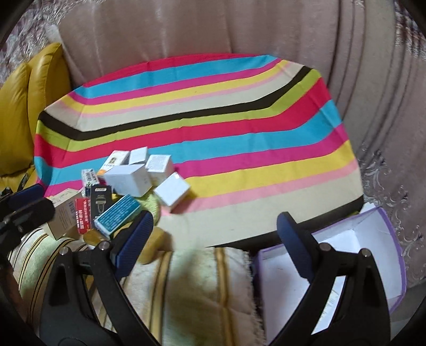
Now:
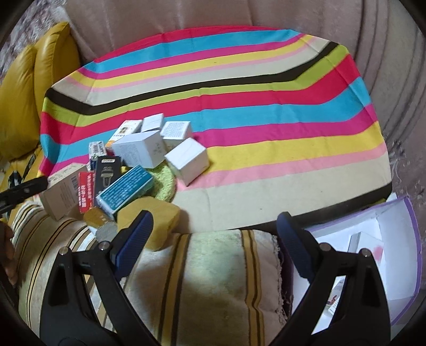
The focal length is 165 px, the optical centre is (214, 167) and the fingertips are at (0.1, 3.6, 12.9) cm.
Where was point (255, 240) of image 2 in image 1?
[226, 255]
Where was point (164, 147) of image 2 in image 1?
[149, 179]
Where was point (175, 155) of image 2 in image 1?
[160, 187]
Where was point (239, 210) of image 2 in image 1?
[213, 231]
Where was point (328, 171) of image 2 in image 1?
[296, 192]
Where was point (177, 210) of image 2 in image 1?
[162, 231]
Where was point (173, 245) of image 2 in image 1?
[159, 259]
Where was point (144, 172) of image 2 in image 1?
[133, 201]
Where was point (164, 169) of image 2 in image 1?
[149, 197]
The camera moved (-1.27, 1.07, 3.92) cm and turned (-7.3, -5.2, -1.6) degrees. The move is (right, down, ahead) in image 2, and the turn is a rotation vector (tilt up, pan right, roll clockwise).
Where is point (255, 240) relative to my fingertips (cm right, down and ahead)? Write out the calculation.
Same point in image 1: (226, 255)
Lens distortion: too large to triangulate
Depth ~ 15.3 cm
Right of the camera ~ 4.1 cm
Down from the camera ~ 7.5 cm
From the fingertips = (right, down, depth) - fingertips = (4.1, 7.5, 15.3) - (0.1, 3.6, 12.9) = (4.0, 3.9, 2.4) cm
Between the fingers? no
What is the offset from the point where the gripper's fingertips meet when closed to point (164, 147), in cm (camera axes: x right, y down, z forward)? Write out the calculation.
Same point in image 1: (149, 179)
Lens distortion: small
Without the rotation = (149, 179) rotated by (7.3, 5.2, 1.6) degrees = (166, 156)
Shift in y = 156 - 147 = 9 px, too small to triangulate
Depth ~ 22.0 cm
Right of the camera ~ -7.1 cm
Down from the camera ~ -2.7 cm
From the fingertips = (right, down, depth) - fingertips = (-7.1, -2.7, 22.0) - (0.1, 3.6, 12.9) = (-7.2, -6.3, 9.1) cm
Between the fingers? no
